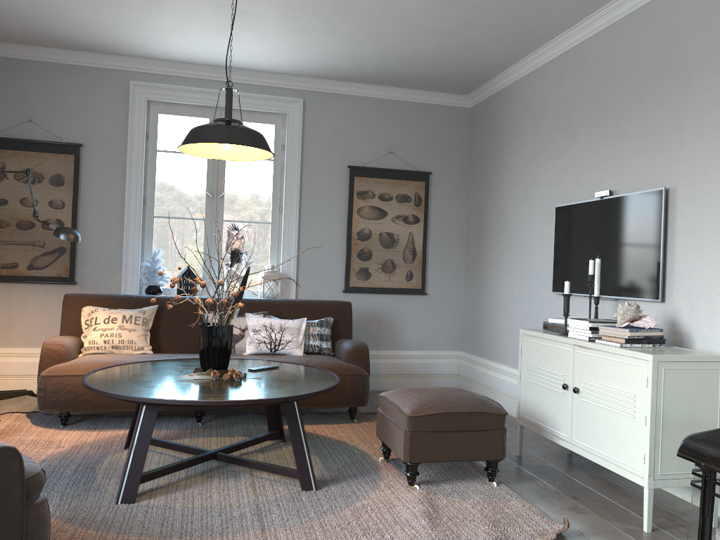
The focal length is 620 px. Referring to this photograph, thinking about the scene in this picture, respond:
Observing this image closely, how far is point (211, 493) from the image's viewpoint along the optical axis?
2.88 m

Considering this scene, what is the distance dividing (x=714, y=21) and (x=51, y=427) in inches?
171

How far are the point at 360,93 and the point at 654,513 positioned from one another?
13.4 feet

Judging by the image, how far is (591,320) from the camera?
3262mm

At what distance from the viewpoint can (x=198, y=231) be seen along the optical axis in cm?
533

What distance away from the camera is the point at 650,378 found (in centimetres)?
266

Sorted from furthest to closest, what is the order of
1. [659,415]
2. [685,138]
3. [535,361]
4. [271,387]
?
[535,361] > [685,138] > [271,387] > [659,415]

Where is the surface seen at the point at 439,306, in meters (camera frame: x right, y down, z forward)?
(0.74, 0.38, 5.81)

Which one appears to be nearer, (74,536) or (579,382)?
(74,536)

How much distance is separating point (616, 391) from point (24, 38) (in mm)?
4769

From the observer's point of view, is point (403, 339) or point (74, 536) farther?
point (403, 339)

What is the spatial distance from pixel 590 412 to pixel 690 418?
0.47 metres

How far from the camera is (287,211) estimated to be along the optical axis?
17.9 ft

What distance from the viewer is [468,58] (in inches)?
189

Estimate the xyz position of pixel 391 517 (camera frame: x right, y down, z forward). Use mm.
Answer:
(138, 1080, 2680)

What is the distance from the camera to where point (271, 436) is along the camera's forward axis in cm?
368

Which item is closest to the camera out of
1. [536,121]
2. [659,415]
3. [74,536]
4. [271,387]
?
[74,536]

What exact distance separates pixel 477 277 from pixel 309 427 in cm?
222

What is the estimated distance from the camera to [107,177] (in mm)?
5111

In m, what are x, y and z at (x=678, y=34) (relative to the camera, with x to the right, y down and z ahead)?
(1.68, -1.23, 3.30)

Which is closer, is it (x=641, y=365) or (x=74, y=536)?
(x=74, y=536)

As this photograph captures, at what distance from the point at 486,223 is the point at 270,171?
1.95 meters

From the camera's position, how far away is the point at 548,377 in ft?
11.2
